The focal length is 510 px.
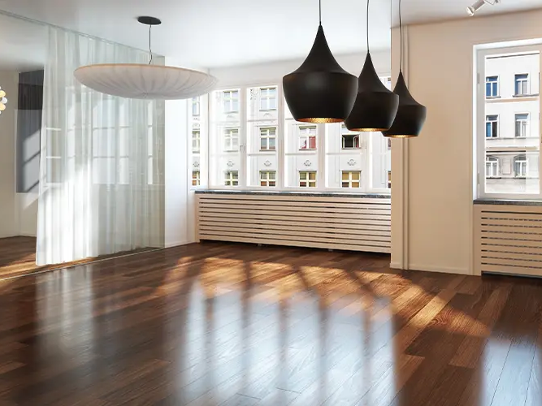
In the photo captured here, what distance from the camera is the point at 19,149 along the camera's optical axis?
18.2ft

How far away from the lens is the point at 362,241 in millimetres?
6578

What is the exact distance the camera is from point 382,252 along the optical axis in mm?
6492

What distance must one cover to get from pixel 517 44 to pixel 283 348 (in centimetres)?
387

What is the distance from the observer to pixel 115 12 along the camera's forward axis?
5.38 meters

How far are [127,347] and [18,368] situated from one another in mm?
538

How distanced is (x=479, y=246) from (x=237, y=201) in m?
3.74

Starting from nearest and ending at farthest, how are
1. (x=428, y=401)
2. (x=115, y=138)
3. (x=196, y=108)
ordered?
(x=428, y=401) → (x=115, y=138) → (x=196, y=108)

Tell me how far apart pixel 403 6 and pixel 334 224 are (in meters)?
3.04

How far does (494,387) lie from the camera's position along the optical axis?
7.49ft

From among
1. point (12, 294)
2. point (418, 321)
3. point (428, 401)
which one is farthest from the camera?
point (12, 294)

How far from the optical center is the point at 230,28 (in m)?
5.79

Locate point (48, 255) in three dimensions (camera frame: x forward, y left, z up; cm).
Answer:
(588, 234, -56)

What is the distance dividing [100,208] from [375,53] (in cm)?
389

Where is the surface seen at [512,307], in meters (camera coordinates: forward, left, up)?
(3.68, -1.85, -0.80)

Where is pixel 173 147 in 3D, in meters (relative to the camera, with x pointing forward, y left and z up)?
(7.58, 1.36, 0.80)

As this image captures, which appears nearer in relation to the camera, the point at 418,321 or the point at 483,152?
the point at 418,321

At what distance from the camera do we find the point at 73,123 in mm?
6053

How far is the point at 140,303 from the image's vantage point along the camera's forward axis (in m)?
4.22

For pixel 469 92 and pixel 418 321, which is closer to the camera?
pixel 418 321

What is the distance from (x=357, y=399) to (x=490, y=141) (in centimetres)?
375

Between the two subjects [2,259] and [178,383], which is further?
[2,259]

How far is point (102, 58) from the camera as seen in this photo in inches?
250
